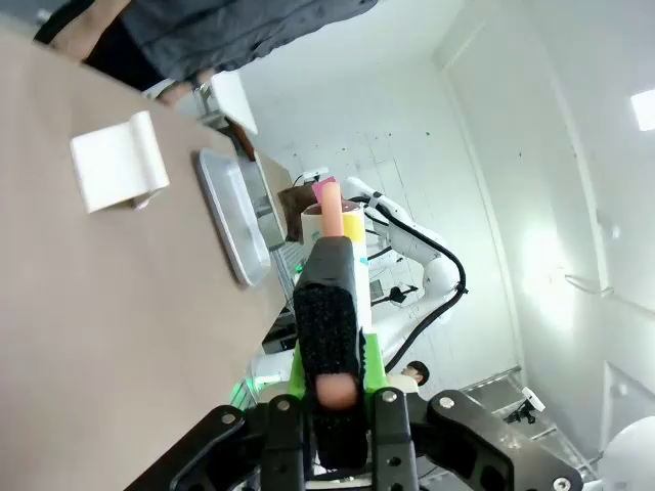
1. Depth to the spot at 516,333, please.
A: 1.95 m B: 3.87 m C: 0.98 m D: 7.70 m
B
2. Depth to the spot at 563,198, please.
A: 2.33 m B: 1.43 m
A
3. Depth to the spot at 429,178, please.
A: 3.86 m B: 1.80 m C: 0.84 m
A
4. Depth to the spot at 538,223, please.
A: 1.41 m B: 2.80 m
B
5. Depth to the spot at 494,96, please.
A: 3.95 m B: 1.38 m C: 1.96 m D: 2.79 m
D
6. Depth to the spot at 596,269, please.
A: 2.12 m B: 1.15 m C: 3.92 m
A
7. What's the depth of the spot at 423,73 in this frame?
A: 3.70 m B: 1.71 m
A
8. How far is the spot at 423,73 to the spot at 516,333?
A: 23.08 m B: 6.13 m C: 3.16 m D: 11.90 m
C
